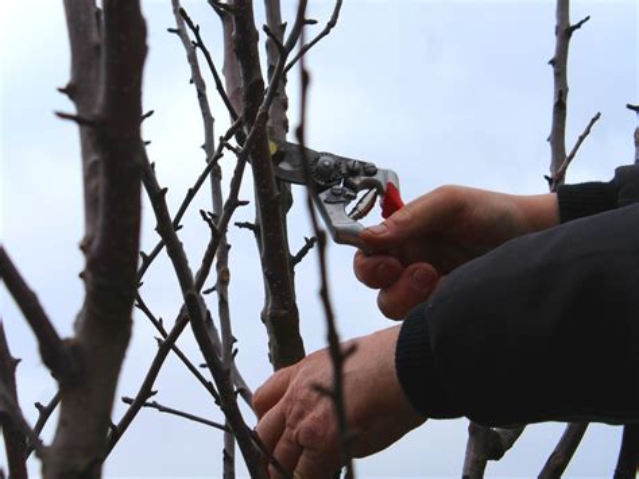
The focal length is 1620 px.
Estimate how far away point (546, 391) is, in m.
1.13
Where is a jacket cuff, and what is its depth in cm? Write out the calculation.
Position in the image: (421, 369)
Endpoints: (409, 315), (436, 418)
Apparent span = √((436 - 409)² + (418 - 315)²) = 106 px
True span ≈ 7.7 cm
Depth = focal length · true span / apparent span = 1620 · 7.7 / 106 = 117.7 cm
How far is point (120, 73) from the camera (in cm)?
89.3
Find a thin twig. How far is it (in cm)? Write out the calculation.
Position in the image: (189, 199)
Endpoints: (138, 279), (240, 119)
Apparent span = √((240 - 138)² + (279 - 119)²) = 190 px
True span ≈ 17.6 cm
Depth = focal length · true span / apparent span = 1620 · 17.6 / 190 = 150.1 cm
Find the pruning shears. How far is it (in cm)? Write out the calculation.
Position in the image: (337, 186)
Endpoints: (270, 146), (390, 215)
Apparent span = √((390 - 270)² + (215 - 146)²) = 138 px
True span ≈ 12.5 cm
Depth = focal length · true span / apparent span = 1620 · 12.5 / 138 = 146.7 cm
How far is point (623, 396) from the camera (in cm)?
112.4
